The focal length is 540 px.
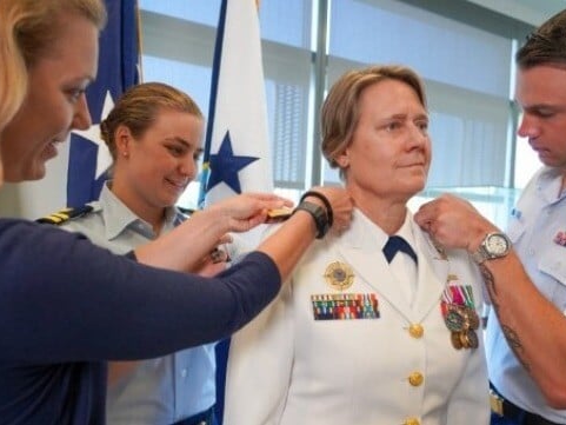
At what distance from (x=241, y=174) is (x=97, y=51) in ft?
4.82

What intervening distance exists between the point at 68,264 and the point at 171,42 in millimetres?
2385

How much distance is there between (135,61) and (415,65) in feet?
7.71

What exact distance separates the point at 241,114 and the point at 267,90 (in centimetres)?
97

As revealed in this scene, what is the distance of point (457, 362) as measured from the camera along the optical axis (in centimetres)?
118

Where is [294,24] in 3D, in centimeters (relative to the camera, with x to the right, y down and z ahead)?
(7, -115, 331)

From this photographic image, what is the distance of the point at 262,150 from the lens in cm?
227

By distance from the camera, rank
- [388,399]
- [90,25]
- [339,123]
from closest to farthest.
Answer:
1. [90,25]
2. [388,399]
3. [339,123]

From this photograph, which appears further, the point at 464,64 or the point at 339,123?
the point at 464,64

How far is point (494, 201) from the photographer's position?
4241mm

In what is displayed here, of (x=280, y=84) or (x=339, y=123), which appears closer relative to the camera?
(x=339, y=123)

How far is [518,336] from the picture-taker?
1153 millimetres

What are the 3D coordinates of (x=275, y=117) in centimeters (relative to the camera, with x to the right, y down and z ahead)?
(-4, -56, 318)

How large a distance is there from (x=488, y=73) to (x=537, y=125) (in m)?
3.30

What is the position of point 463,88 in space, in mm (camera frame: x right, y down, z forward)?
(1402, -963, 4146)

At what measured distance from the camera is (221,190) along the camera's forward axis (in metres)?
2.28

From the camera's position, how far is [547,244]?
1.36 meters

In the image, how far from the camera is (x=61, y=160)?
2152 mm

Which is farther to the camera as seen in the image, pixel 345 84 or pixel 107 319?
pixel 345 84

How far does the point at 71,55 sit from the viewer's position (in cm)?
73

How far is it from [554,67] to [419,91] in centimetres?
32

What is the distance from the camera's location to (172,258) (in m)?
1.22

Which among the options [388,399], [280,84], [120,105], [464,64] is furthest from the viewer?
[464,64]
